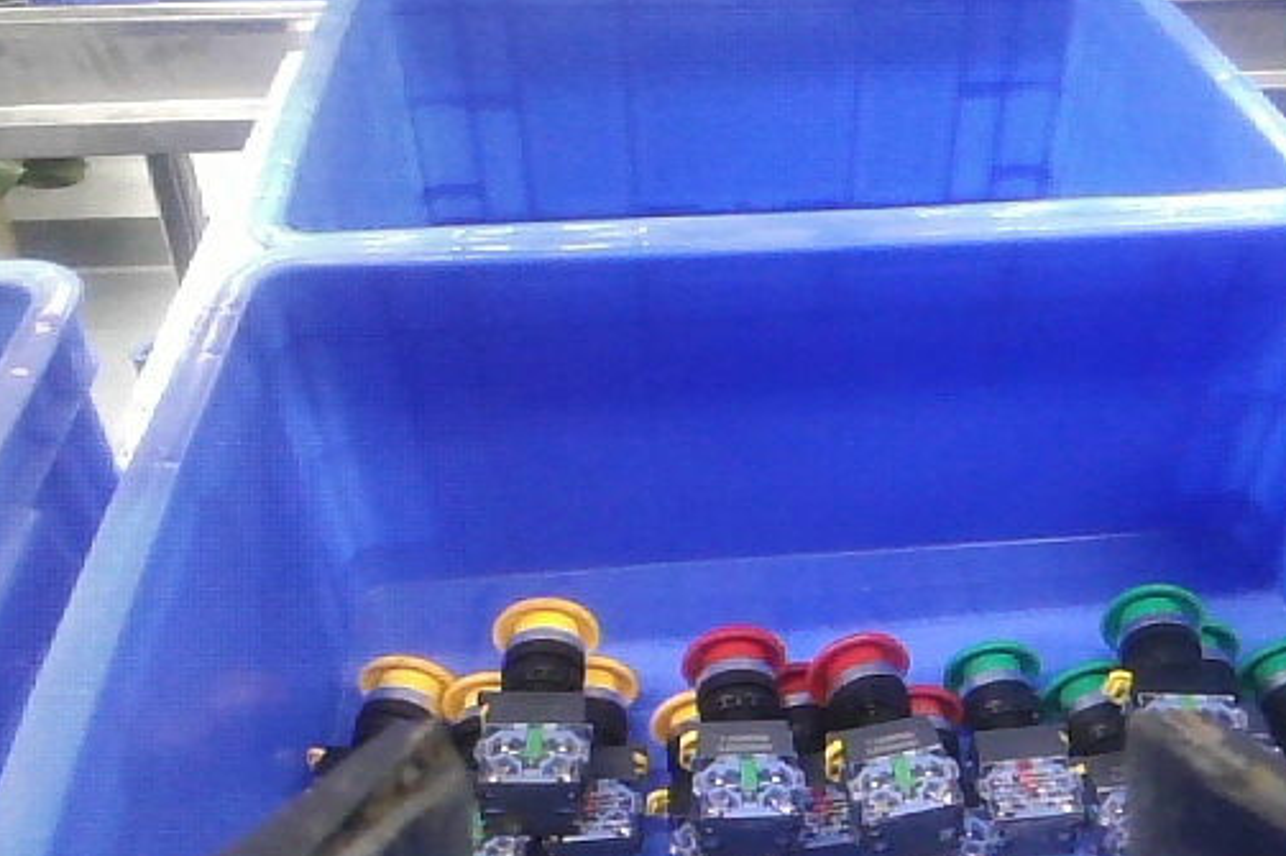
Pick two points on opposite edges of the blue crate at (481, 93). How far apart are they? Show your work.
Actual span ≈ 43.2 cm
Opposite edges: (290, 100), (1264, 100)
Span in pixels = 1264 - 290 = 974 px
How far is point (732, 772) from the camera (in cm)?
40.6
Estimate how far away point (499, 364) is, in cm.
47.2
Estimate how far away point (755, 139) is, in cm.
76.4
